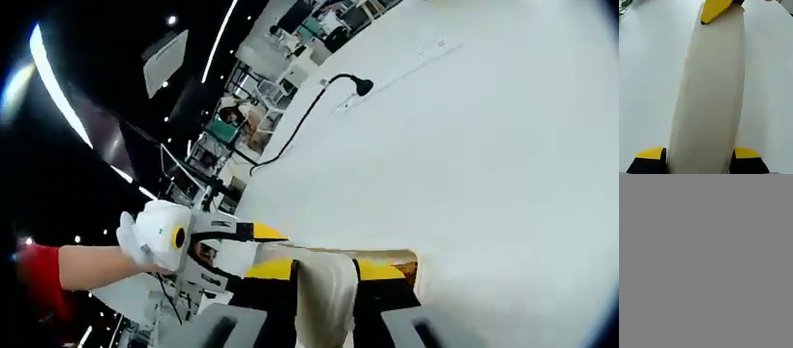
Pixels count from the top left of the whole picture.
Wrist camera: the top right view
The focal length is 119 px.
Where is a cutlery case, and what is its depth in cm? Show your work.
Position in the image: (709, 98)
Edge pixels: (677, 97), (741, 109)
Span in pixels = √((741 - 677)² + (109 - 97)²) = 65 px
Real span ≈ 5.3 cm
Depth = focal length × real span / span in pixels = 119 × 5.3 / 65 = 9.7 cm
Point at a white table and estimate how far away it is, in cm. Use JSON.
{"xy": [628, 104], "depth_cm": 18.2}
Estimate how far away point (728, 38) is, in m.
0.101
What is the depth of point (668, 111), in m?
0.166
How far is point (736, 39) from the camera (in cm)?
10.3
